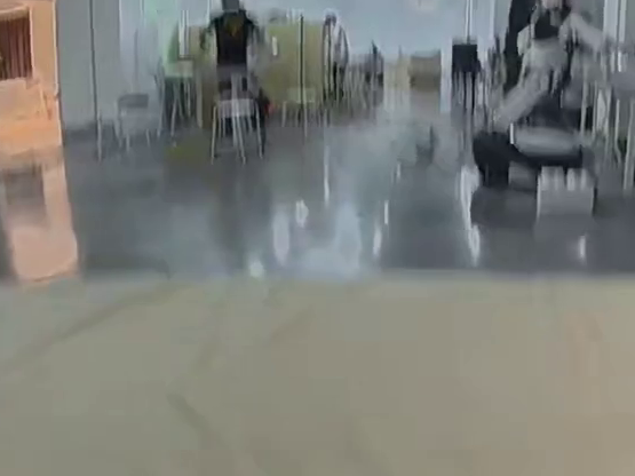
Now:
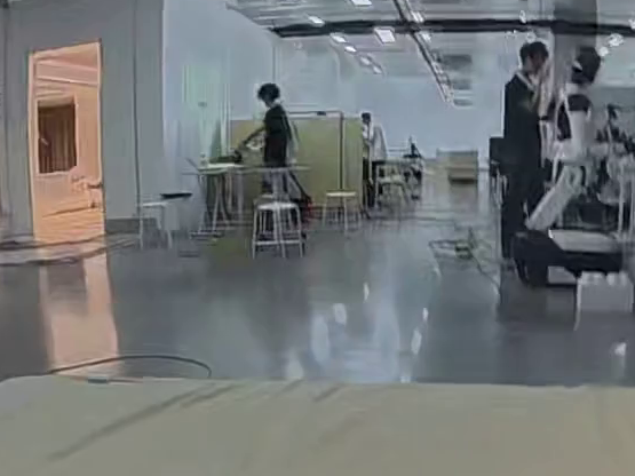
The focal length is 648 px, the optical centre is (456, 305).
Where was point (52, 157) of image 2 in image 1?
[6, 67]
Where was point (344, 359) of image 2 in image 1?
[305, 257]
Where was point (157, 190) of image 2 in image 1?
[114, 96]
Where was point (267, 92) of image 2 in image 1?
out of view
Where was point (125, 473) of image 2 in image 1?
[94, 368]
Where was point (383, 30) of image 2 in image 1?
out of view
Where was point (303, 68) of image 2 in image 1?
out of view
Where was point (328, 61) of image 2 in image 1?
out of view
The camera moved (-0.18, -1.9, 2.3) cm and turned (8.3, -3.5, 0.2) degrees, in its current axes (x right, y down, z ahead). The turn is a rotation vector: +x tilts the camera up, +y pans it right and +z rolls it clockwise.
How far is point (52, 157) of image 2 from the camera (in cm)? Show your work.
Match in image 1: (6, 67)
Lens distortion: too large to triangulate
Estimated depth: about 641.6 cm
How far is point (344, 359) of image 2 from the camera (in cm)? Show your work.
Match in image 1: (305, 257)
Lens distortion: small
Corrected for the turn = (305, 257) rotated by (-8.3, 3.5, -0.2) degrees = (346, 352)
Shift in y = 352 - 359 = -7 px, too small to triangulate
Estimated depth: about 274.7 cm
